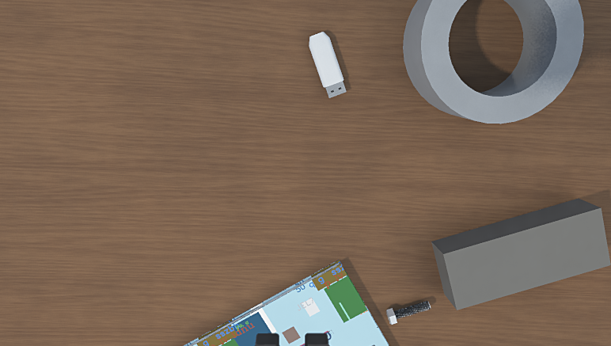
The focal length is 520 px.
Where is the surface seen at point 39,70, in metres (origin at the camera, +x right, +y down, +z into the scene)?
(-0.200, -0.077, 0.388)

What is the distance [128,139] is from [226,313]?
165 mm

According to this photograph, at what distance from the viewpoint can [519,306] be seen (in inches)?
17.99

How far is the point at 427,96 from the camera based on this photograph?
0.397 m

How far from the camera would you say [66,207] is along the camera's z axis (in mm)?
411

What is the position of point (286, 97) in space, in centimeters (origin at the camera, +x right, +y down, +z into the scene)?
(-1.5, -5.9, 40.6)

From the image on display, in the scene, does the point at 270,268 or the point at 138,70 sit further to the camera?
the point at 270,268

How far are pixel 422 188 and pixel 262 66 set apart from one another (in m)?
0.162

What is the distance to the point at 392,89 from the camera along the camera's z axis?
411 mm

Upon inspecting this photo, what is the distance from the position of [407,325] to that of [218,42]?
0.930 ft

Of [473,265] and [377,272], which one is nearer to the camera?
[473,265]

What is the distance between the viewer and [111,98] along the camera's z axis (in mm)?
396

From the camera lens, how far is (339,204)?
16.80 inches

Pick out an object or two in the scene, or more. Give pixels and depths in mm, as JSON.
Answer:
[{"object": "block", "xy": [521, 252], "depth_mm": 414}, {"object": "bolt", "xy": [407, 311], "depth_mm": 440}, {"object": "plug", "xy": [327, 64], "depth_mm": 394}]

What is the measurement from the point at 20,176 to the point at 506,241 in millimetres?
383

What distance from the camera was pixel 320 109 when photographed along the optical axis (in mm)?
410

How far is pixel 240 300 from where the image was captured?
43.7 cm
